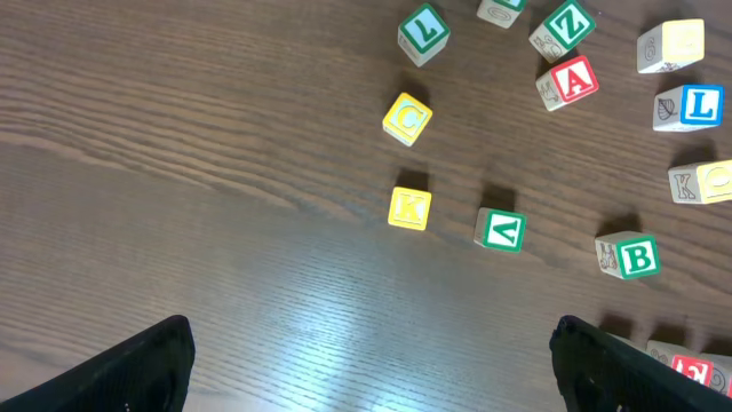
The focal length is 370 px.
Q1. how wide would u say the yellow-faced cube located at (407,118) is
A1. 2.9 cm

Q2. Camera distance of the yellow-faced cube located at (407,118)?
Options: 132.1 cm | 62.0 cm | 29.1 cm | 281.6 cm
A2. 29.1 cm

